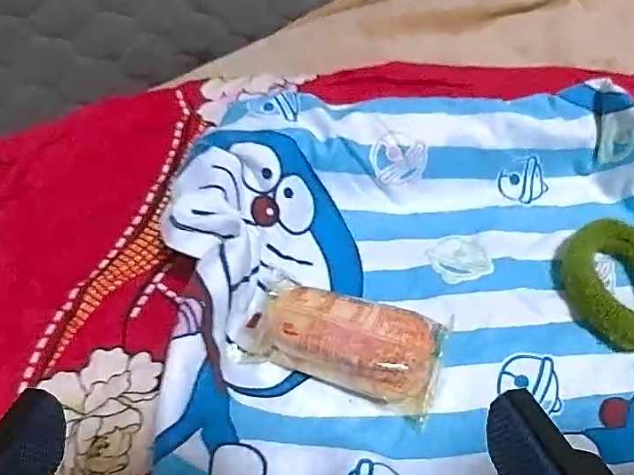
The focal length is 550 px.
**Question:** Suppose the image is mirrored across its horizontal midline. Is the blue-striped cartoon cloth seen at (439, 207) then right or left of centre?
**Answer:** Right.

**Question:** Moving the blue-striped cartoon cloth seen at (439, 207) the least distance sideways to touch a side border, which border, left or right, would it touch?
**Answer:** Right.

